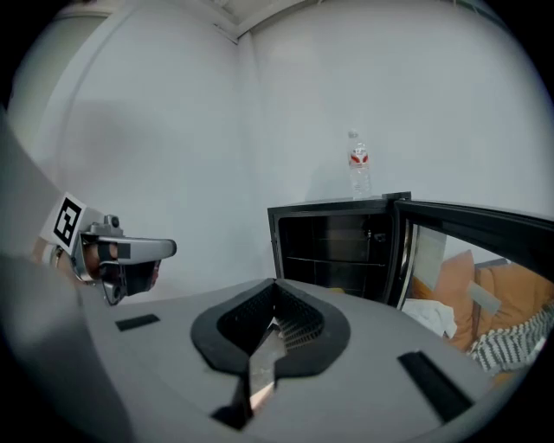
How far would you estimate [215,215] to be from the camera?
60.1 centimetres

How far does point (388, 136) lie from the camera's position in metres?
0.436

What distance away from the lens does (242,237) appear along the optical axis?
2.435 feet

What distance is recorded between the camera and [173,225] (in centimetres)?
43.8

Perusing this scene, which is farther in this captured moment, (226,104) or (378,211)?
(226,104)

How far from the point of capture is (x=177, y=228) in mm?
452

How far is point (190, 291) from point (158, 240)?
1.633 feet

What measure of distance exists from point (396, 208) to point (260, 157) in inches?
29.38

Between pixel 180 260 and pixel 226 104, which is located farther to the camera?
pixel 226 104

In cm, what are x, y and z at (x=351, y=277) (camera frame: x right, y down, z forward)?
(38.1, 30.6, 60.0)

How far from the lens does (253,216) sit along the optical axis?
816mm

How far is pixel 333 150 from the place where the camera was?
579 millimetres

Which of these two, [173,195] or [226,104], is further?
[226,104]

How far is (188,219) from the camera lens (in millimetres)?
490

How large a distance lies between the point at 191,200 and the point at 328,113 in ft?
2.569

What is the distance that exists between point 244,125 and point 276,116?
0.761 ft

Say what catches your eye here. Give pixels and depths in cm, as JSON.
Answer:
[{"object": "dark fridge", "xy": [333, 252], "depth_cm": 62.2}]

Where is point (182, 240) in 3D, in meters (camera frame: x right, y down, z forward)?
(-0.394, 0.087, 0.466)
